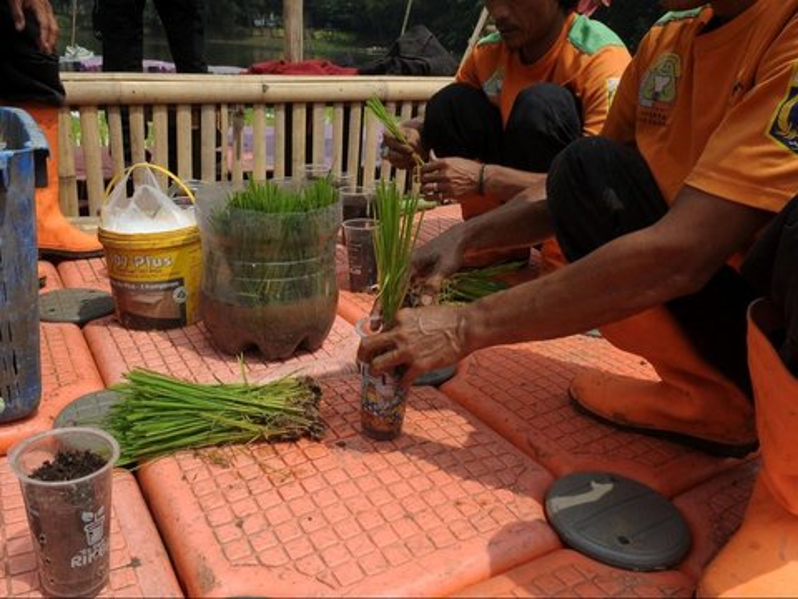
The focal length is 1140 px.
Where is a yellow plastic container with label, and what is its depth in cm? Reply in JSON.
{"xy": [153, 272], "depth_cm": 168.1}
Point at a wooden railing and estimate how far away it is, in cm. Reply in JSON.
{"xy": [225, 127], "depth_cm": 236.5}
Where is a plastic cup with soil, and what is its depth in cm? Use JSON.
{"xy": [379, 398], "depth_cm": 140.4}
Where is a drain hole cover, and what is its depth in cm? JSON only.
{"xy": [617, 521], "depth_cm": 131.0}
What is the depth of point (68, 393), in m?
1.505
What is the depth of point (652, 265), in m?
1.268
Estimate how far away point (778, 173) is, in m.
1.218
